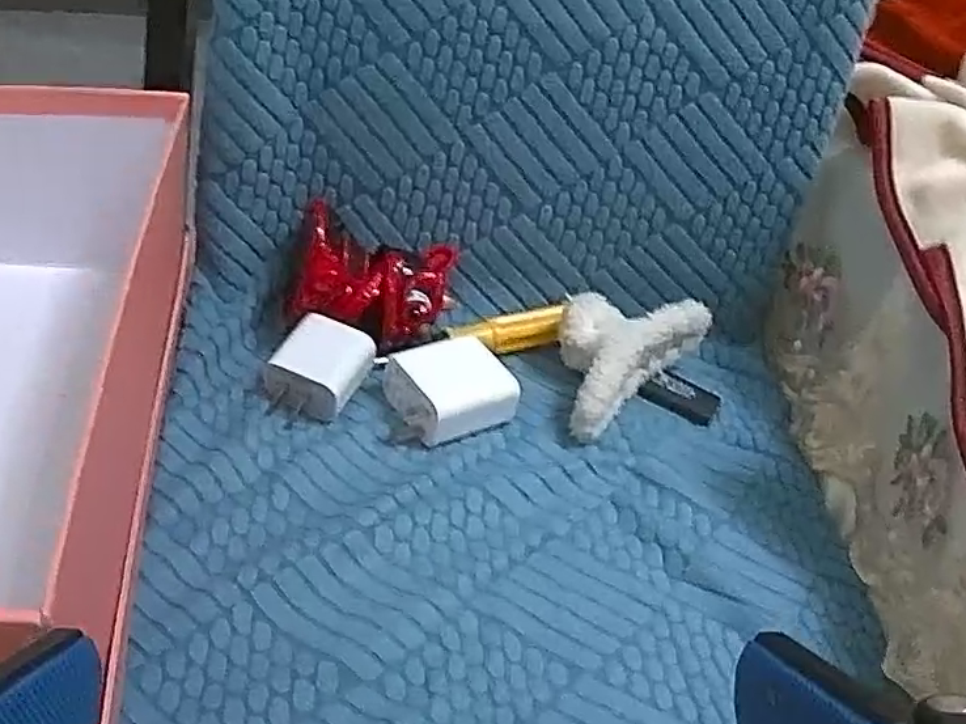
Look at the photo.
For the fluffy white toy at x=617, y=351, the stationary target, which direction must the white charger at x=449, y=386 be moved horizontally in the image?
Right.
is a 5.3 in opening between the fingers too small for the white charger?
No.
